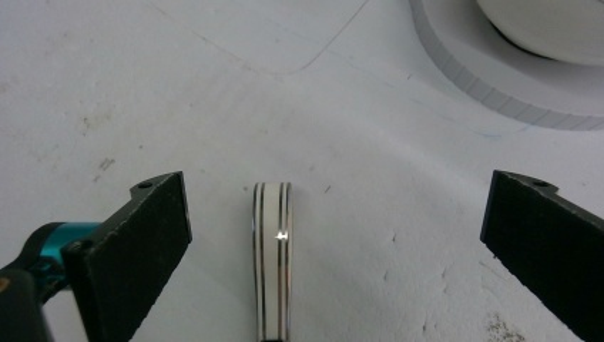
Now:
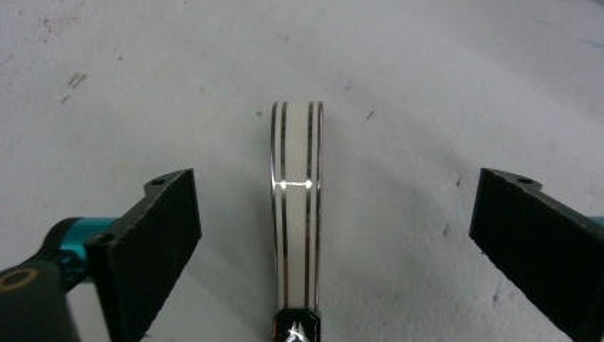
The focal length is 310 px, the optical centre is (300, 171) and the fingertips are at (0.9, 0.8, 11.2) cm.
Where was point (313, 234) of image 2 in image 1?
[284, 277]
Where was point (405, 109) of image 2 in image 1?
[353, 183]
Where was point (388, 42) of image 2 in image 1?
[340, 134]
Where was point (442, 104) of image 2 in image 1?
[380, 180]
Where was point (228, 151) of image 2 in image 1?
[221, 218]
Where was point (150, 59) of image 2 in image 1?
[163, 147]
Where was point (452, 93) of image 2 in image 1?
[387, 171]
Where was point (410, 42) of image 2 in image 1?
[357, 134]
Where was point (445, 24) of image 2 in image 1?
[381, 122]
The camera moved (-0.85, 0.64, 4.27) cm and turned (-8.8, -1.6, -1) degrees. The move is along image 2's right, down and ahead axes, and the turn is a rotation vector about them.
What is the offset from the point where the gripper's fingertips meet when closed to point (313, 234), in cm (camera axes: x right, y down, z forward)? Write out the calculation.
Match in image 1: (284, 277)
Lens distortion: small
Corrected for the turn = (284, 277) rotated by (8.8, 1.6, 1) degrees = (292, 226)
Disparity in x = 292 - 313 = -21 px
Pixels from centre = 292 - 300 = -8 px
Depth = (focal length × move right - pixels from centre × move ahead) / disparity = (310 × (-0.85) - (-8) × 4.27) / (-21) = (-263.5 - (-34.16)) / (-21) = -229.34 / (-21) = 10.9 cm
Right of the camera = (x - centre x) × depth / focal length = (313 - 300) × 10.9 / 310 = 0.5 cm
Down from the camera = (y - centre y) × depth / focal length = (234 - 171) × 10.9 / 310 = 2.2 cm
From the fingertips = (right, down, depth) - fingertips = (0.5, 2.2, 10.9) - (0.9, 0.8, 11.2) = (-0.4, 1.4, -0.3) cm
Between the fingers? maybe
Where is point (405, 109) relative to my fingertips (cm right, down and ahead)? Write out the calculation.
Match in image 1: (353, 183)
Lens distortion: small
Corrected for the turn = (353, 183) rotated by (8.8, 1.6, 1) degrees = (362, 136)
Disparity in x = 362 - 405 = -43 px
Pixels from centre = 362 - 300 = 62 px
Depth = (focal length × move right - pixels from centre × move ahead) / disparity = (310 × (-0.85) - 62 × 4.27) / (-43) = (-263.5 - 264.74) / (-43) = -528.24 / (-43) = 12.3 cm
Right of the camera = (x - centre x) × depth / focal length = (405 - 300) × 12.3 / 310 = 4.2 cm
Down from the camera = (y - centre y) × depth / focal length = (109 - 171) × 12.3 / 310 = -2.5 cm
From the fingertips = (right, down, depth) - fingertips = (4.2, -2.5, 12.3) - (0.9, 0.8, 11.2) = (3.3, -3.3, 1.1) cm
Between the fingers? no
